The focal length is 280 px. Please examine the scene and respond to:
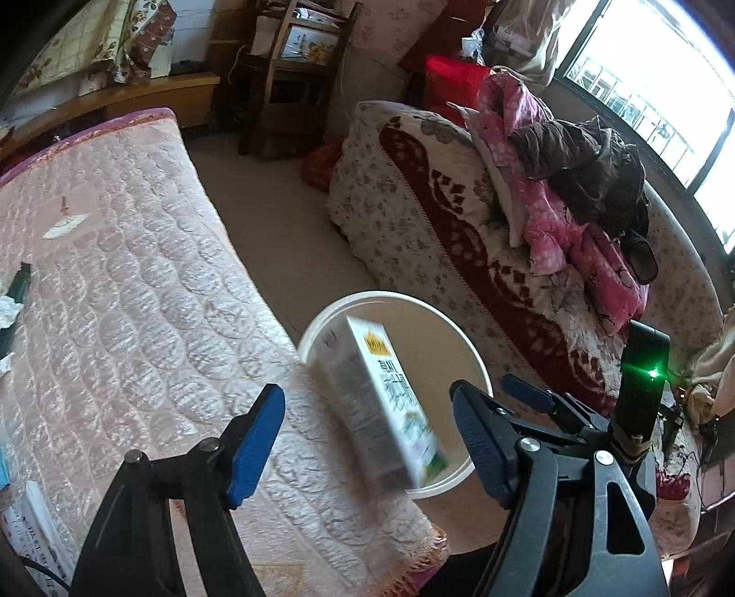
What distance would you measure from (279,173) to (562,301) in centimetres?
121.3

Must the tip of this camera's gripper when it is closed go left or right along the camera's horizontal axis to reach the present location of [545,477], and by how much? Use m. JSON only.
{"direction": "right", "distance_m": 0.049}

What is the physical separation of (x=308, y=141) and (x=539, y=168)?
3.813 ft

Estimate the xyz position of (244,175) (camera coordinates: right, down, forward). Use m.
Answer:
(-0.540, -0.618, 1.052)

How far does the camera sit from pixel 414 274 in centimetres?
75.2

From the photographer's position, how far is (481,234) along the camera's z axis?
0.565 metres

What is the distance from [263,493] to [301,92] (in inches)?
63.29

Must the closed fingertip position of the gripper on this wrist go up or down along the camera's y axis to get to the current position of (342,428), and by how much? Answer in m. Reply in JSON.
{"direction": "down", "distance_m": 0.042}

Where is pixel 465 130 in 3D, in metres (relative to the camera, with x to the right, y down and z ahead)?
(0.296, -0.559, 0.679)

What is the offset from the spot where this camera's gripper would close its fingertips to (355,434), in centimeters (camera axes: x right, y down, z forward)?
(-0.7, 4.3, 4.3)

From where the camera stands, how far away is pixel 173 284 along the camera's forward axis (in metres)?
0.190

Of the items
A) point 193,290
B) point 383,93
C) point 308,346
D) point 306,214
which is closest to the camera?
point 193,290

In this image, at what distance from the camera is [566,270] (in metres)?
0.558

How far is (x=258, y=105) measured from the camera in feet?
3.045

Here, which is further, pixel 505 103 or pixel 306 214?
pixel 306 214

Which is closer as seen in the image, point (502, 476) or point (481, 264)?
point (502, 476)

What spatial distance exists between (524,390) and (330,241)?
873mm

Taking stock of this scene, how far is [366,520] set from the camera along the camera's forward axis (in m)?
0.146

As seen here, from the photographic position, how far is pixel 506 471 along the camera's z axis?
6.4 cm

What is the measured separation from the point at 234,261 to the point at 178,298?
0.062 m

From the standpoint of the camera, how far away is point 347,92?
1.127 meters

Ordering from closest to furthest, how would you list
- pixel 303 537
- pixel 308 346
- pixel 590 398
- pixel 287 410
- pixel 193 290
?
pixel 303 537 → pixel 287 410 → pixel 193 290 → pixel 308 346 → pixel 590 398

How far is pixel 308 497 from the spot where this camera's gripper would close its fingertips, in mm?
86

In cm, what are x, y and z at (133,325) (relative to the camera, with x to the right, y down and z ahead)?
(-17.5, 0.8, 15.8)

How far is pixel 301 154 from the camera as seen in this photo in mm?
1258

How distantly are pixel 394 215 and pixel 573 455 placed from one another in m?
0.712

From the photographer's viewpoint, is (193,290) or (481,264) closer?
(193,290)
